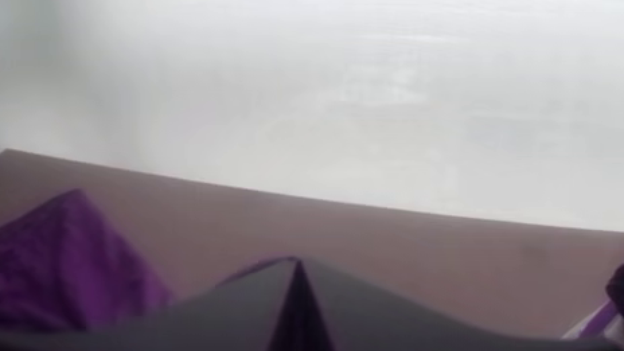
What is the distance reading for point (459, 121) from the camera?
55.1 centimetres

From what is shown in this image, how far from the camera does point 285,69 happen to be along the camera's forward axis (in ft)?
1.976

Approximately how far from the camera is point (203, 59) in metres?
0.643

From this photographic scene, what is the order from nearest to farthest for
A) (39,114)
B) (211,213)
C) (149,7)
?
(211,213), (149,7), (39,114)

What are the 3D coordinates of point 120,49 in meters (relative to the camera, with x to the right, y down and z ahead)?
(-0.313, -0.205, 0.690)

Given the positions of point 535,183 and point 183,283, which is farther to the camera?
point 535,183

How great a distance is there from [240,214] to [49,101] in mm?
592

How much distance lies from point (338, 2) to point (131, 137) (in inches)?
18.52

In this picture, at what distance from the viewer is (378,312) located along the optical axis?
0.064 m

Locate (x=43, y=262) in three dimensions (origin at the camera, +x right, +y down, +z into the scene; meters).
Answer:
(-0.313, 0.106, 0.470)

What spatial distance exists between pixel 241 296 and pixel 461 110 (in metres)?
0.517

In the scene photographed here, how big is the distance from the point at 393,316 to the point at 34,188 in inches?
28.43

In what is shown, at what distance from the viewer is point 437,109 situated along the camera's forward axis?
21.83 inches

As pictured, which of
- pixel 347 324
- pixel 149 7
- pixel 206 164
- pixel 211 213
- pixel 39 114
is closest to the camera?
pixel 347 324

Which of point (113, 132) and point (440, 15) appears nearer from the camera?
point (440, 15)

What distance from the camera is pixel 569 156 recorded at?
515 millimetres

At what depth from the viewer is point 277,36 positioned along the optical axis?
22.85 inches

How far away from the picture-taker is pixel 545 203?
55.9 cm

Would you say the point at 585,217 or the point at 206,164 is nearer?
the point at 585,217

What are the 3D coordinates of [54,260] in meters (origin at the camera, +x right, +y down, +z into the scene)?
(-0.299, 0.102, 0.473)

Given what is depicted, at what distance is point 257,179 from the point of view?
0.730 meters

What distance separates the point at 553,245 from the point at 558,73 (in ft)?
0.659

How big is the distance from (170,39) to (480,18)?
437 millimetres
